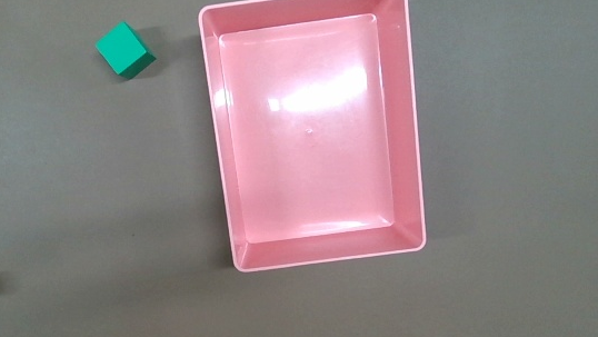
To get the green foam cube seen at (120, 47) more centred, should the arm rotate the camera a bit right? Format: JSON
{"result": "no"}

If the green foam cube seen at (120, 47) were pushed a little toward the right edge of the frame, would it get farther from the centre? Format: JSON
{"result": "no"}

